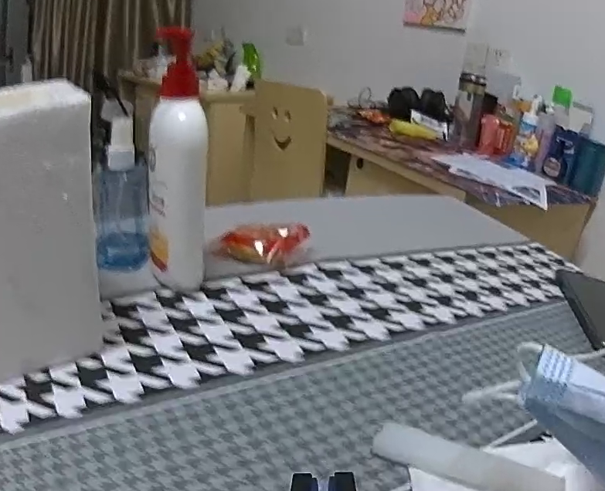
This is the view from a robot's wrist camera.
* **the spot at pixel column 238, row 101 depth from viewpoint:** 181 cm
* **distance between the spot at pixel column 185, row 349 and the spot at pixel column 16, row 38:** 376 cm
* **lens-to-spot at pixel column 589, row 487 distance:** 20 cm
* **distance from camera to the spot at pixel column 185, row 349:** 29 cm
